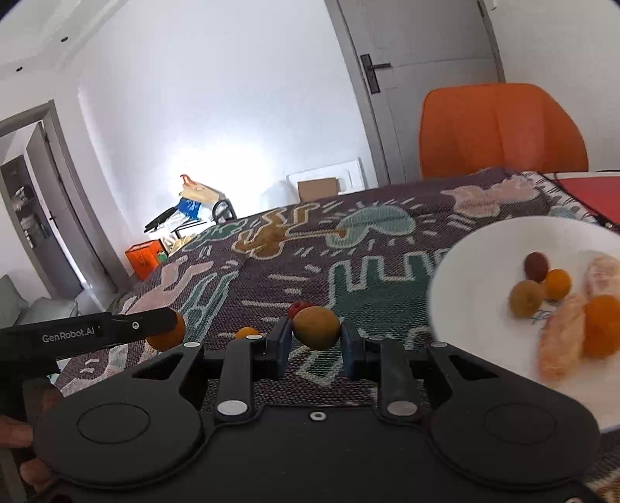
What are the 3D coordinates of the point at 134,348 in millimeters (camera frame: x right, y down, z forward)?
(-221, 111, 285)

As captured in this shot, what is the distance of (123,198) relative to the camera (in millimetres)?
2145

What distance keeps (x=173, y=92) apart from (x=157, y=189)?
0.80 m

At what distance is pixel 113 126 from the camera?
1762 millimetres

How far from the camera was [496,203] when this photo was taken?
0.32 m

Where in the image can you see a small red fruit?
(298, 307)

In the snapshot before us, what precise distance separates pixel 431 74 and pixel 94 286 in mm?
3628

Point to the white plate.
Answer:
[472, 278]

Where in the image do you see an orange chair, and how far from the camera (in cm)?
[500, 131], 59.1 cm

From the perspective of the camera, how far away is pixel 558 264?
18.8 centimetres

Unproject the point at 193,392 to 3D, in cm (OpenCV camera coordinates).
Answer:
(-3.5, 3.9, 7.0)

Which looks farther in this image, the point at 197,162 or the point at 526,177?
the point at 197,162

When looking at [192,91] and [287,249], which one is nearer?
[287,249]

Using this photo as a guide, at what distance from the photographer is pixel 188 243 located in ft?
1.79

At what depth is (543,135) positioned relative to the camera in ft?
1.71

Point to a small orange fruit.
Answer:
(247, 332)

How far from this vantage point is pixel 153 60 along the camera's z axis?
1447 mm

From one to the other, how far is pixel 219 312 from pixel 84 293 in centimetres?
378.1

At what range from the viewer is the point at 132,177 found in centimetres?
200.3

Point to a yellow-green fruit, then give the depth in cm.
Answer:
(316, 327), 12.0 cm

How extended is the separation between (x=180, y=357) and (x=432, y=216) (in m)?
0.33

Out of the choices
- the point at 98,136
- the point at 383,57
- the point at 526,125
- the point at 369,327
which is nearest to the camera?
the point at 369,327
